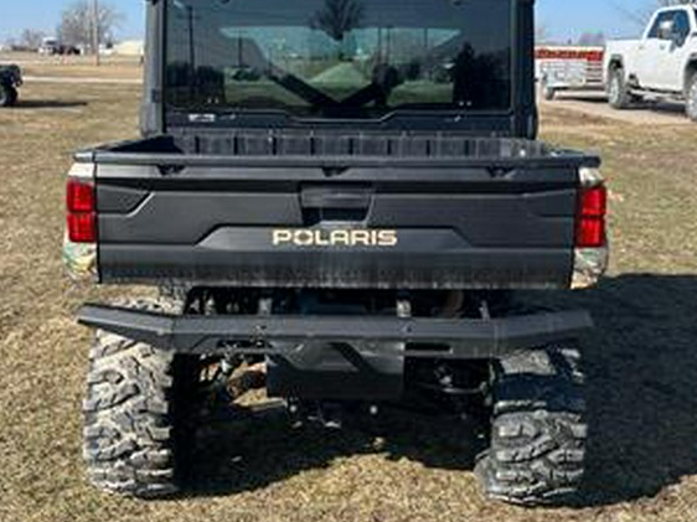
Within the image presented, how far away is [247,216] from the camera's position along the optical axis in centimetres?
330

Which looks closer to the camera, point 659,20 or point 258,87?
point 258,87

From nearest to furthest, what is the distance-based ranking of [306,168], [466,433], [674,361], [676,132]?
1. [306,168]
2. [466,433]
3. [674,361]
4. [676,132]

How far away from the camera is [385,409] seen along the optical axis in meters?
4.57

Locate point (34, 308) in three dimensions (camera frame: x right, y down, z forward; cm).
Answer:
(-215, 32, 637)

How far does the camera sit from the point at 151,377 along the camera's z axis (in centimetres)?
362

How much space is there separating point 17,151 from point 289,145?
11.3 meters

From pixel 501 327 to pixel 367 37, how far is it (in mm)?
1934

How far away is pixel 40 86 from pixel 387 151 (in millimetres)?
29491

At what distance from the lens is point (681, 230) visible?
9.39 meters

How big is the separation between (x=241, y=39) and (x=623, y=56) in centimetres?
1782

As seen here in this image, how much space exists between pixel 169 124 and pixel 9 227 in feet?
16.3

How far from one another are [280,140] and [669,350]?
2.82 m

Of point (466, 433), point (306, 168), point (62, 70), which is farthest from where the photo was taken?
point (62, 70)

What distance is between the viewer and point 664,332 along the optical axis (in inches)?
241

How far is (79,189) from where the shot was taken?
3.28 meters

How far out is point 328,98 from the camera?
470cm

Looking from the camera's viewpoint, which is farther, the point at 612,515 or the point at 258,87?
the point at 258,87

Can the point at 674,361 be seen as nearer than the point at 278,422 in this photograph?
No

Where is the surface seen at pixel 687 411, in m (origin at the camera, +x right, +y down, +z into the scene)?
(1.72, 0.76, 4.82)

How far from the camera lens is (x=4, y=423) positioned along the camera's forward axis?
446cm

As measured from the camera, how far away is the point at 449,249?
3.33m

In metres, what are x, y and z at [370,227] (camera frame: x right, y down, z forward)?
(0.08, -0.12, 3.33)
